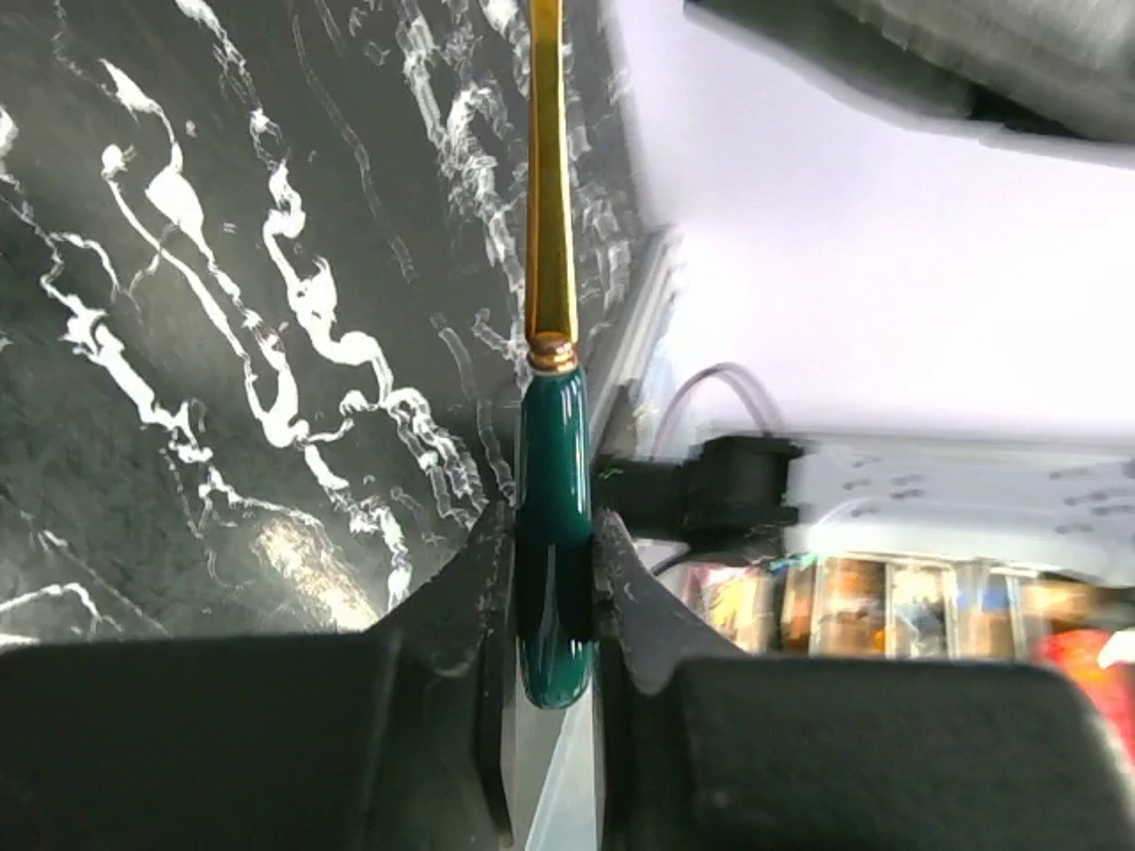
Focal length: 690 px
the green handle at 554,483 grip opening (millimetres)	14
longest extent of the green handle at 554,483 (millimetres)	60
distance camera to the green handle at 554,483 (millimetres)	124
